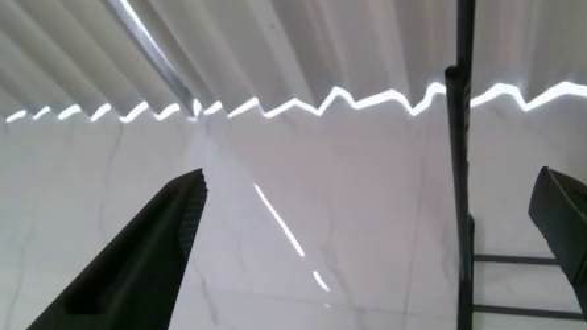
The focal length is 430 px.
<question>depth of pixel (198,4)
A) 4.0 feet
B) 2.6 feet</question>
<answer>A) 4.0 feet</answer>
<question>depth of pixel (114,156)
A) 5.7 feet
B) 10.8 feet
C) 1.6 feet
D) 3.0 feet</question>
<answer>A) 5.7 feet</answer>
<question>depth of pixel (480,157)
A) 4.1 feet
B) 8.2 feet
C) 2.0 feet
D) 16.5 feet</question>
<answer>A) 4.1 feet</answer>
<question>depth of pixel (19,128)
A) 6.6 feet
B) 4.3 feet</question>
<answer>A) 6.6 feet</answer>
